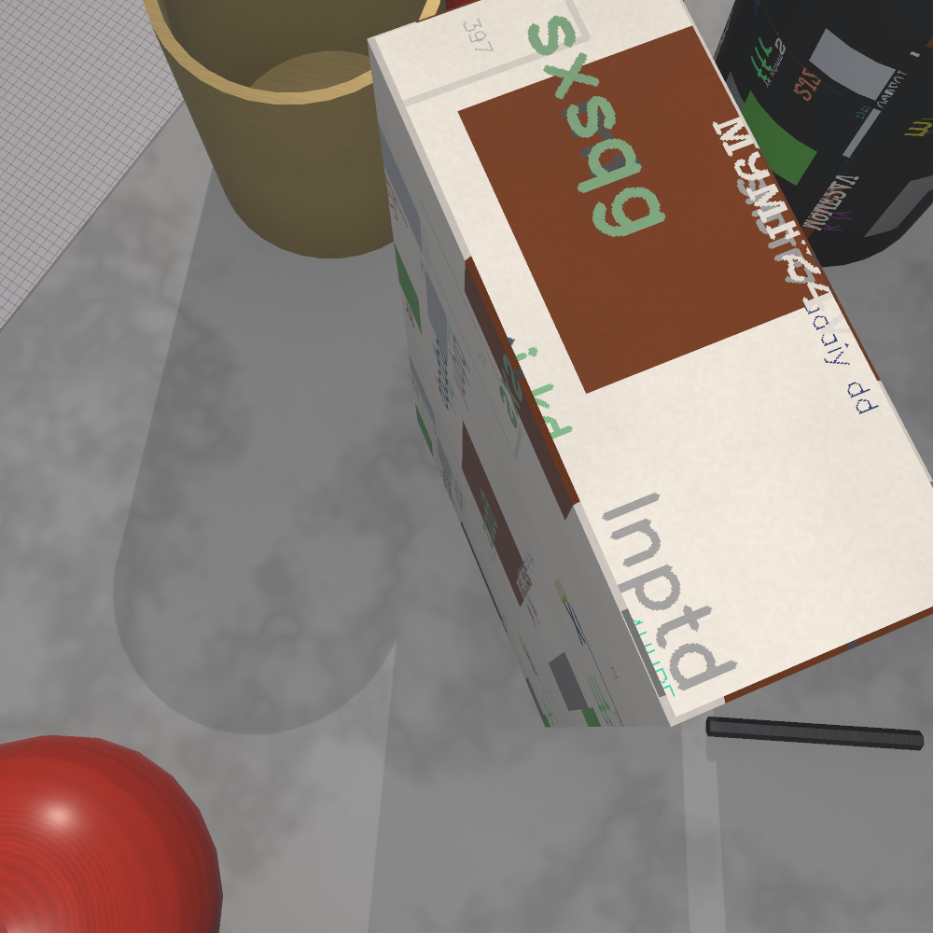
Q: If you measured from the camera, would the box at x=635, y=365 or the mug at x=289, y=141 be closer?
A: the box
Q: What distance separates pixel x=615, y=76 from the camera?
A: roughly 13.6 centimeters
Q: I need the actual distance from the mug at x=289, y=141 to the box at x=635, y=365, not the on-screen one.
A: roughly 15.7 centimeters
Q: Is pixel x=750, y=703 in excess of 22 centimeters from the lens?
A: yep
